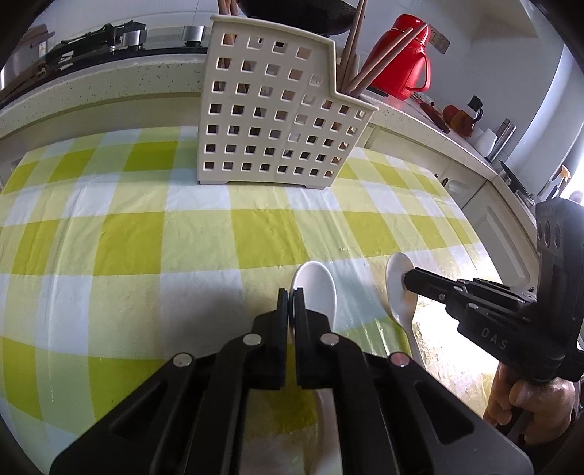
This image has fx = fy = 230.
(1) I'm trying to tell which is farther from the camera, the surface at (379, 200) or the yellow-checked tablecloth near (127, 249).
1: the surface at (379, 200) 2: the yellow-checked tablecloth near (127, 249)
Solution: 1
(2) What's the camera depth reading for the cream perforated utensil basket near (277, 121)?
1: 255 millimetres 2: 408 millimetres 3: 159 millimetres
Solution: 3
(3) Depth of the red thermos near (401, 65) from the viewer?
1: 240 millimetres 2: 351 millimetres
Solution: 2
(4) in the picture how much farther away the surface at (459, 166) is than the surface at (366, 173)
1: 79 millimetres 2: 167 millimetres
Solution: 2
